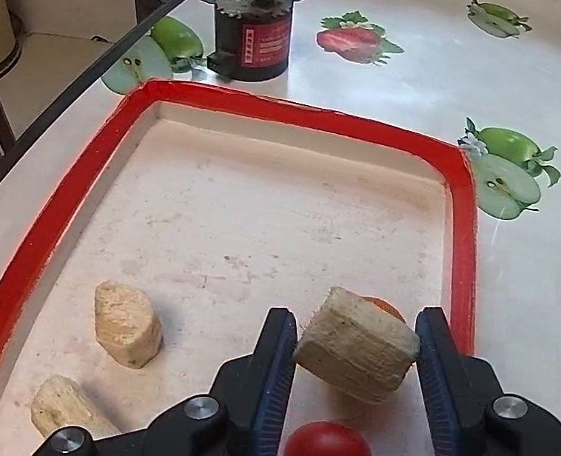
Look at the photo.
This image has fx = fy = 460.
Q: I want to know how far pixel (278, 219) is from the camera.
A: about 9.7 inches
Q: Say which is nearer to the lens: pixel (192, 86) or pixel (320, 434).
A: pixel (320, 434)
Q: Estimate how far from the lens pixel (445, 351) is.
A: about 3.8 inches
